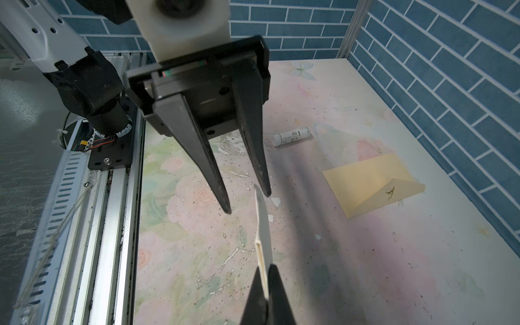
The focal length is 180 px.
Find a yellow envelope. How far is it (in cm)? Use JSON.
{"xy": [369, 184], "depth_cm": 42.5}
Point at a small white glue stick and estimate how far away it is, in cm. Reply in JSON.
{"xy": [288, 137], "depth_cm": 43.9}
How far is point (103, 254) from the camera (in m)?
0.29
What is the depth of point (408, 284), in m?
0.32
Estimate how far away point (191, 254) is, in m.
0.30
